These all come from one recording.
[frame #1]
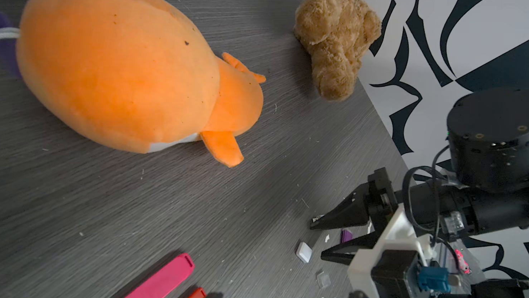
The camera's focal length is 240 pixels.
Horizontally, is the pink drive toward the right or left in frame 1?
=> Left.
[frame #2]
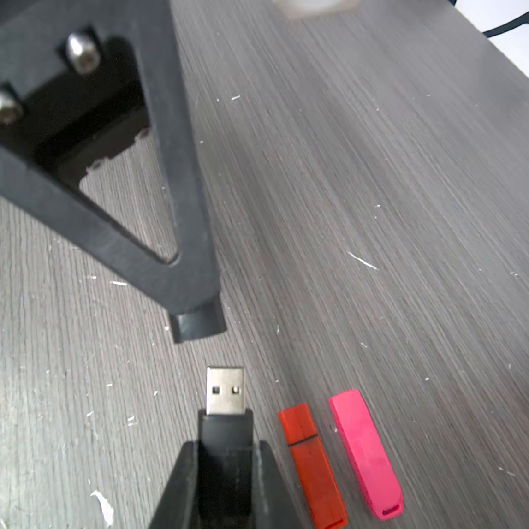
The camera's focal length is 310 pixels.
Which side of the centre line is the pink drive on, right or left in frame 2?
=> Right.
